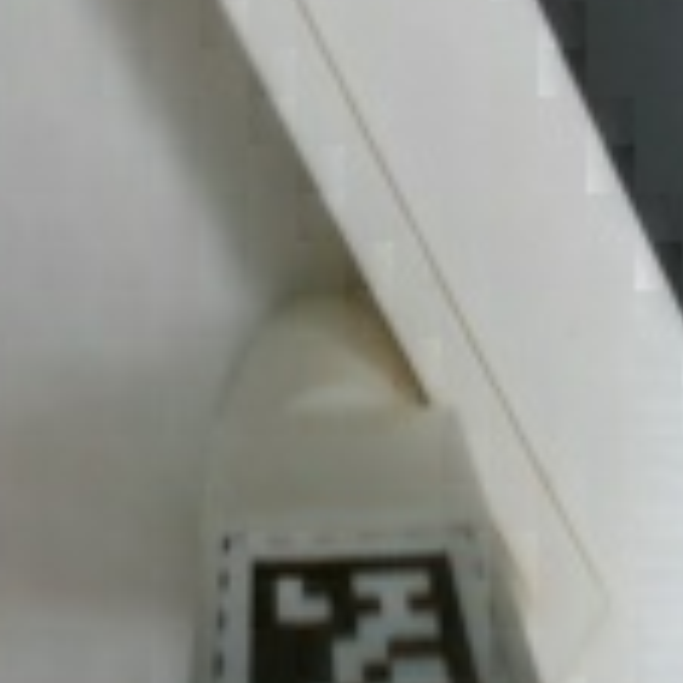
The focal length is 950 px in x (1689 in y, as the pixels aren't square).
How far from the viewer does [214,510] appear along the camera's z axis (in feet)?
0.302

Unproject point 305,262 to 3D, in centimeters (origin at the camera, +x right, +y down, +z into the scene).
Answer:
(-0.6, -0.7, 14.5)

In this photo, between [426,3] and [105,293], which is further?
[105,293]

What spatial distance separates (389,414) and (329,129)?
22 millimetres

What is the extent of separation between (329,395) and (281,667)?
0.049m

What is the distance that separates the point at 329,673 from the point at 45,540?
0.082m

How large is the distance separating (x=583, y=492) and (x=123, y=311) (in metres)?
0.068

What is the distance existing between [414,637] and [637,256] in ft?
0.181

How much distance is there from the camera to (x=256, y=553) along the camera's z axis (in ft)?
0.292

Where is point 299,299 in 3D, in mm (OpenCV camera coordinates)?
(-6, -4, 144)

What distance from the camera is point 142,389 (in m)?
0.145

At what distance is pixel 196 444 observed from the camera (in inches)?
5.80

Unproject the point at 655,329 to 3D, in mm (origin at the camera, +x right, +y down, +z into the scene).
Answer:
(40, -1, 124)

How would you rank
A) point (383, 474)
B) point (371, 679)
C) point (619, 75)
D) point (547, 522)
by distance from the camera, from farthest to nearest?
point (619, 75) > point (547, 522) > point (383, 474) > point (371, 679)

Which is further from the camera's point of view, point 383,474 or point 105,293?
point 105,293

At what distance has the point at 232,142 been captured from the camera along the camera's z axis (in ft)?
0.462

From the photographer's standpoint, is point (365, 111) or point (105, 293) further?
point (105, 293)

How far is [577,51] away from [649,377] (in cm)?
3.5

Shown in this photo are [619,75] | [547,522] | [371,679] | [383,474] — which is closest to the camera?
[371,679]

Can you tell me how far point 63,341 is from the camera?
142 millimetres

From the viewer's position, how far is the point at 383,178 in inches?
4.62

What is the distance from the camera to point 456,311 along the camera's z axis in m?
0.121

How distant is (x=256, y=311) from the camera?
0.145 m
